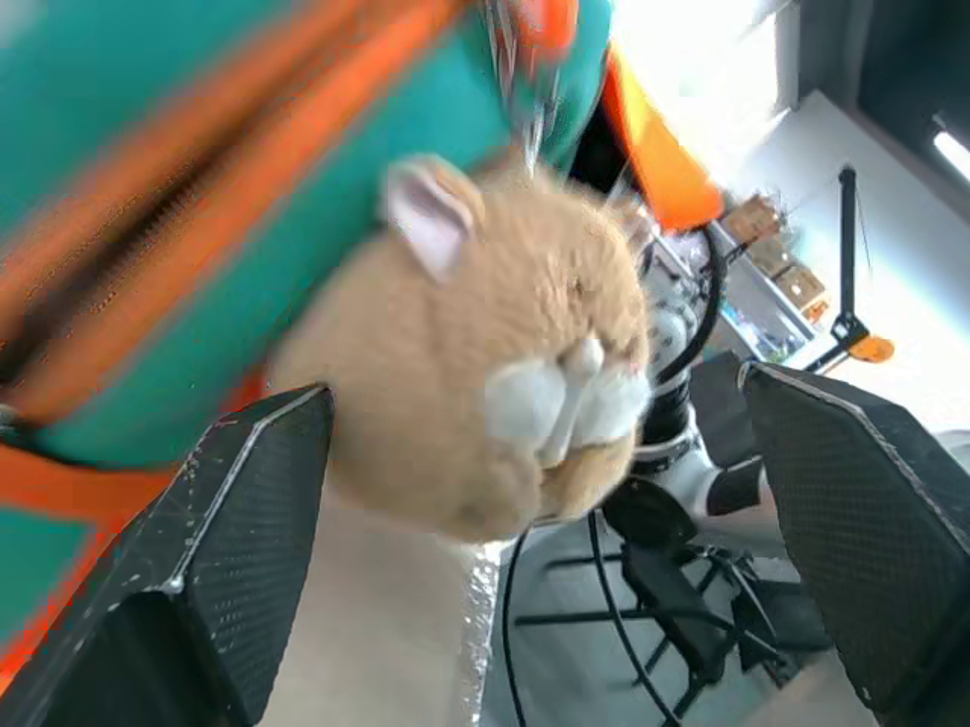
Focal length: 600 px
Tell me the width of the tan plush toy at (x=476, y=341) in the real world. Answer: About 6.6 centimeters.
